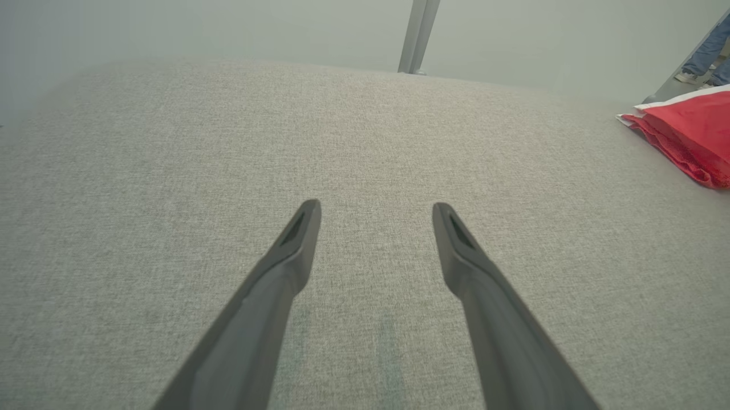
The distance from the surface at column 643, row 48 to the surface at column 143, row 123 is 112.1 centimetres.
The surface at column 214, row 128 lies at roughly 23.4 centimetres from the camera.
Seen from the camera, of the surface at column 338, row 157 and the surface at column 501, row 252 the further one is the surface at column 338, row 157.
The distance between the lens and the surface at column 320, row 35 is 57.3 centimetres.
Measured from the camera, the surface at column 143, row 123 is 23.2 centimetres away.
The surface at column 417, row 110 is at a depth of 29.8 centimetres.
The segment joining the surface at column 501, row 252 and the surface at column 320, row 35 has a length of 56.6 centimetres.
The z-distance from the camera to the surface at column 643, row 48 is 71.0 centimetres.
